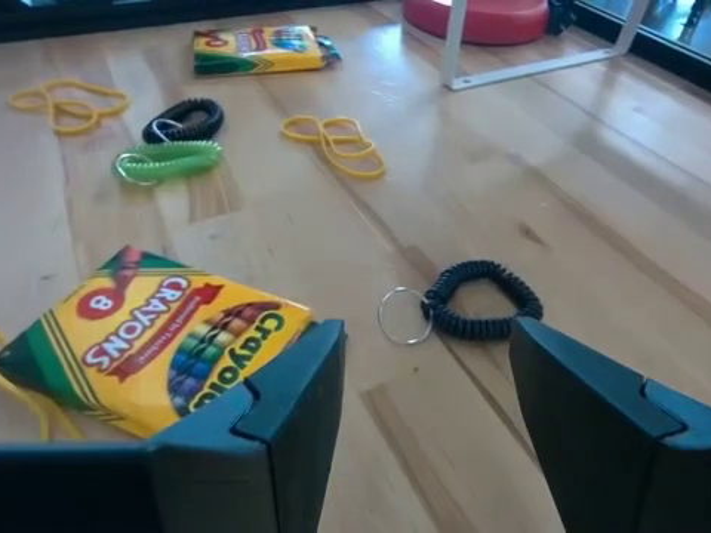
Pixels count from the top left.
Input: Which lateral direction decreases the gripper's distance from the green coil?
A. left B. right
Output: A. left
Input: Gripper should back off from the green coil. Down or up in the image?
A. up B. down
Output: B. down
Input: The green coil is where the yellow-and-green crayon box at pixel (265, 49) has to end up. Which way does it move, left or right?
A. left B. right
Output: A. left
